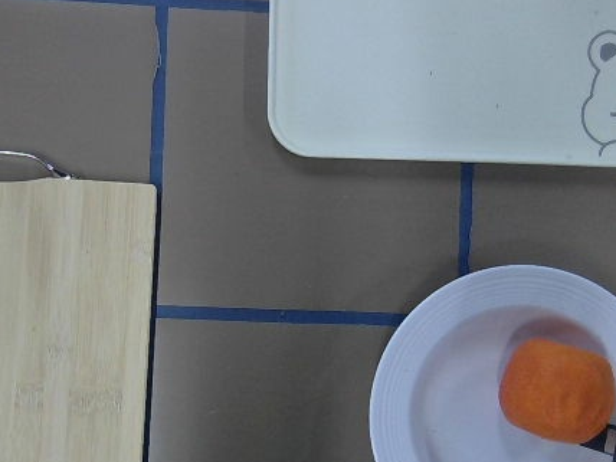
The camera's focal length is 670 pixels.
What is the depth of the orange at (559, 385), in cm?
47.0
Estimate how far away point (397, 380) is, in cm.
48.1
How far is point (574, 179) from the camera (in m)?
0.527
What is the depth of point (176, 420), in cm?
50.3
